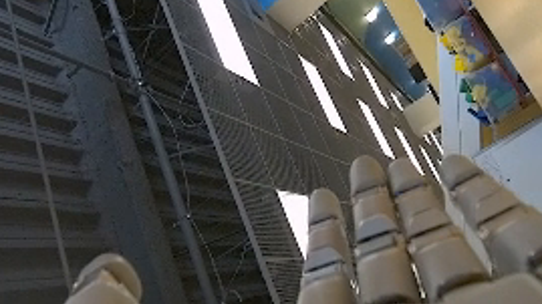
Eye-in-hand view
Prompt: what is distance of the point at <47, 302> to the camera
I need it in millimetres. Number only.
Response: 2996

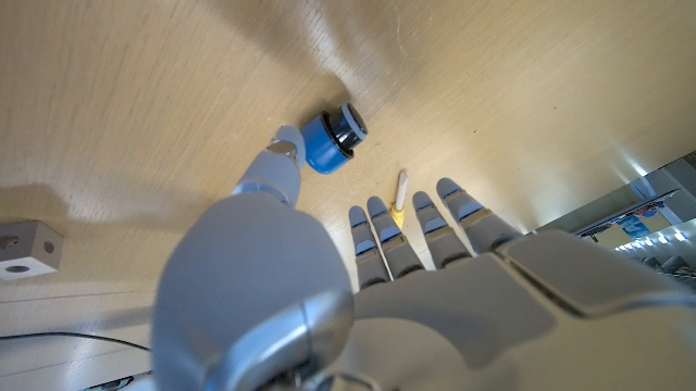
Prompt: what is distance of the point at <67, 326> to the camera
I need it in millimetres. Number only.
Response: 369

